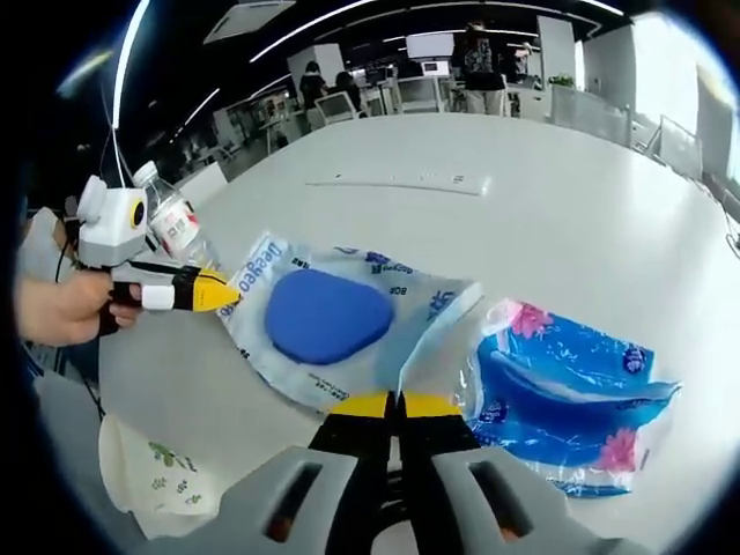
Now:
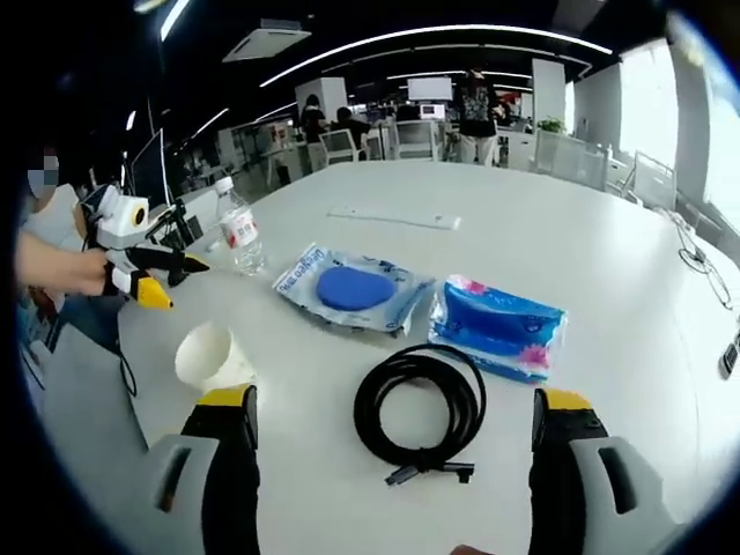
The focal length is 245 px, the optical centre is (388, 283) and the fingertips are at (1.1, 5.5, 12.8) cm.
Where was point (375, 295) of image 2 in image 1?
[357, 328]
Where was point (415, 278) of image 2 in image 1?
[425, 284]
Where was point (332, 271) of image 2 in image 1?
[291, 278]
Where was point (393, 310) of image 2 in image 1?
[389, 362]
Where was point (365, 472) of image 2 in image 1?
out of view
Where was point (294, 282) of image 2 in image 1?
[238, 302]
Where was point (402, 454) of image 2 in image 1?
out of view
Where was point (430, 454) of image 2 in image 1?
out of view
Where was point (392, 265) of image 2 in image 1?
[386, 259]
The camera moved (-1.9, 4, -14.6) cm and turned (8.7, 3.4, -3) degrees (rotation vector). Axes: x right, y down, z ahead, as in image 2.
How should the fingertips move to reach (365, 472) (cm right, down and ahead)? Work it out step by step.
Match in image 1: out of view, so can't triangulate
Depth by eye: about 14.8 cm
Right of the camera: about -1.8 cm
Down from the camera: about 14.7 cm
Offset = (right, down, depth) - fingertips = (-1.8, 14.7, 14.8) - (1.1, 5.5, 12.8) = (-2.9, 9.2, 2.0) cm
Between the fingers? no
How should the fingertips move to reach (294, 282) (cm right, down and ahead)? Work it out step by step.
Match in image 1: (238, 302)
Lens distortion: too large to triangulate
Depth by eye: about 33.2 cm
Right of the camera: about -13.5 cm
Down from the camera: about -0.1 cm
Offset = (right, down, depth) - fingertips = (-13.5, -0.1, 33.2) - (1.1, 5.5, 12.8) = (-14.6, -5.6, 20.4) cm
Between the fingers? no
